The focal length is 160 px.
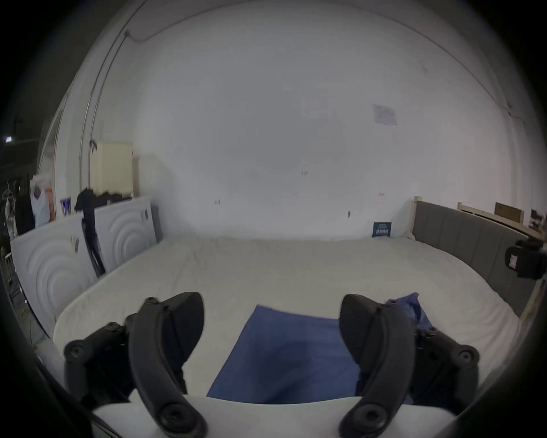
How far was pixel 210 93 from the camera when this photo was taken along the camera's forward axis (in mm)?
978

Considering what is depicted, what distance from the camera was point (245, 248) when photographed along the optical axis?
973mm

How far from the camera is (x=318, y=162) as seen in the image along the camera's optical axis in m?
1.061

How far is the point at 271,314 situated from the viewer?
1.494ft

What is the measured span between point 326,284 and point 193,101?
1.572 meters

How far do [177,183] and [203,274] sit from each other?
0.890 metres

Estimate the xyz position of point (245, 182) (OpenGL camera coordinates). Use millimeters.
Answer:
(-201, 272, -1133)

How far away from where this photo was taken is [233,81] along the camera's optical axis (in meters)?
0.942

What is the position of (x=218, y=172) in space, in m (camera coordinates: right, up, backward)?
(-0.407, 0.354, -1.133)

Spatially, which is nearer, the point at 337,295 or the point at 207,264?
the point at 337,295

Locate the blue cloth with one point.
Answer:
(283, 353)

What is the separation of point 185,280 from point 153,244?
2.724ft

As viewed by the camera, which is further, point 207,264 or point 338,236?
point 338,236

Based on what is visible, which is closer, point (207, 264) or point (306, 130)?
point (207, 264)

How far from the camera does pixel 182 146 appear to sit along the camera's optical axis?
1.104 metres

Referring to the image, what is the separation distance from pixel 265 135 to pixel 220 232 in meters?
0.802

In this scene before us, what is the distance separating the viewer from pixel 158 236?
1311 millimetres

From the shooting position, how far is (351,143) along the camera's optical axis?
3.290ft
